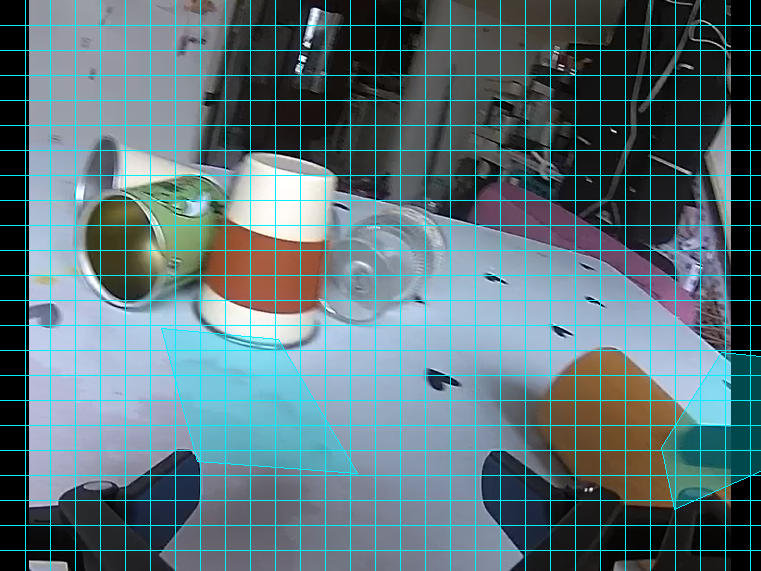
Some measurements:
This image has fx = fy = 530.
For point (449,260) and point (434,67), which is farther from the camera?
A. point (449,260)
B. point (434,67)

B. point (434,67)

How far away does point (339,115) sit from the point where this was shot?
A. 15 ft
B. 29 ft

A. 15 ft

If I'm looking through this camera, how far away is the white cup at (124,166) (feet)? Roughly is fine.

1 ft

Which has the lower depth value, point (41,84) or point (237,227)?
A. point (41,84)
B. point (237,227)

B. point (237,227)

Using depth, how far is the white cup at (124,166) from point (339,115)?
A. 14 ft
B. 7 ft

A. 14 ft

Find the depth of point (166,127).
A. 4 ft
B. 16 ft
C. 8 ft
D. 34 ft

C. 8 ft

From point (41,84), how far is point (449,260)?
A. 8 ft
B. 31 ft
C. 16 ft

A. 8 ft

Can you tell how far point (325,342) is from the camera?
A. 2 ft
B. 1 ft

B. 1 ft

